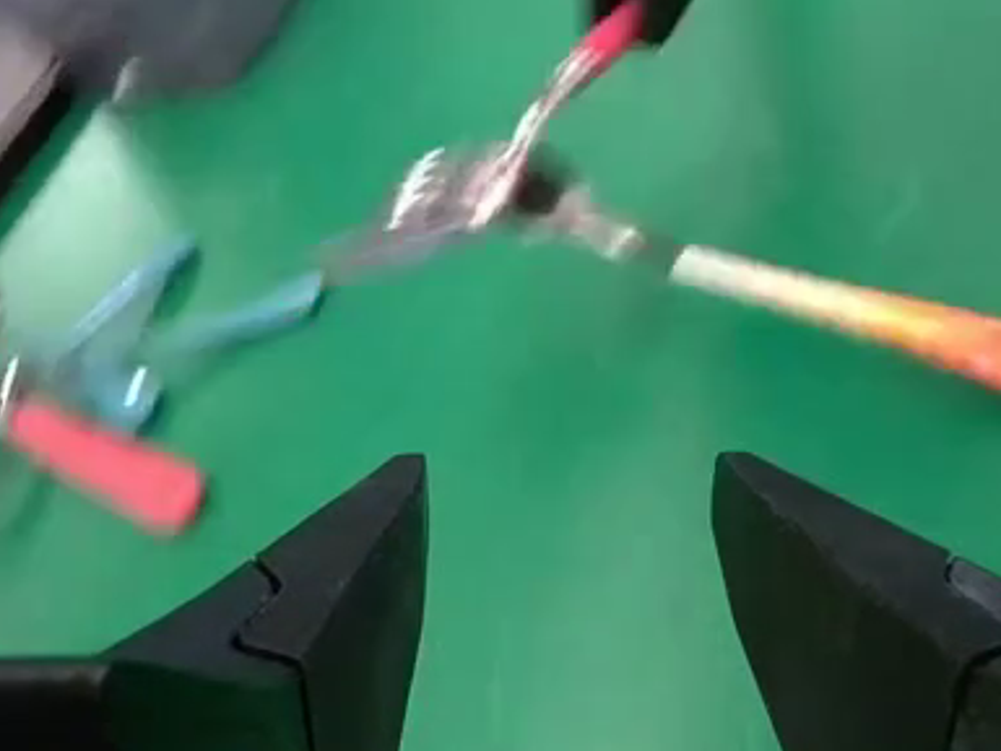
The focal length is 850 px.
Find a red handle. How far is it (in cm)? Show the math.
Pixel: (149, 482)
Endpoints: (91, 494), (115, 434)
Size in pixels = sqrt((115 - 91)^2 + (494 - 434)^2) = 65 px
Actual size: about 2.3 cm
Depth = focal length * actual size / size in pixels = 850 * 2.3 / 65 = 30.1 cm
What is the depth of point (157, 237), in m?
0.387
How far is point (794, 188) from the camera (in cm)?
28.2
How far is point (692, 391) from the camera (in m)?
0.250
